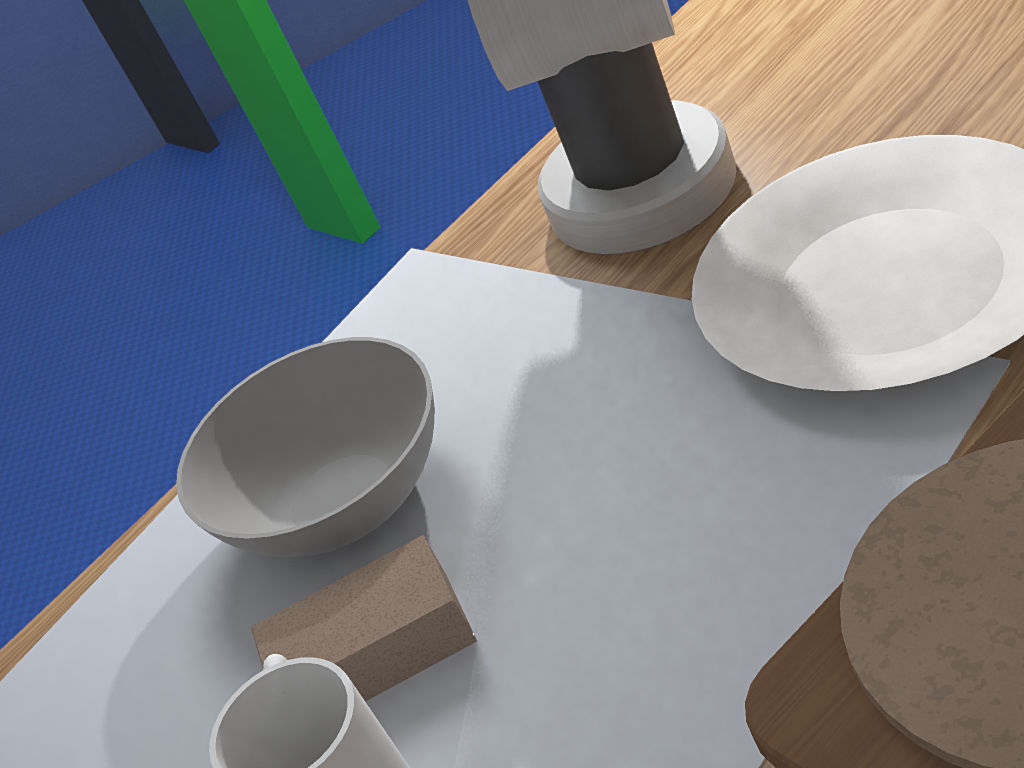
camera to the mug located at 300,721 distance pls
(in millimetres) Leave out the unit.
698

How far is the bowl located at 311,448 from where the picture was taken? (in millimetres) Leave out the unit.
934

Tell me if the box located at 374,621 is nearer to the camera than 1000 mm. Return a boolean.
true

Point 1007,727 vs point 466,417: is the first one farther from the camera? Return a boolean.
false

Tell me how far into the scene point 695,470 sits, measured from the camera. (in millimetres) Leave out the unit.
818

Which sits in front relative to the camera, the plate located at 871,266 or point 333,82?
plate located at 871,266

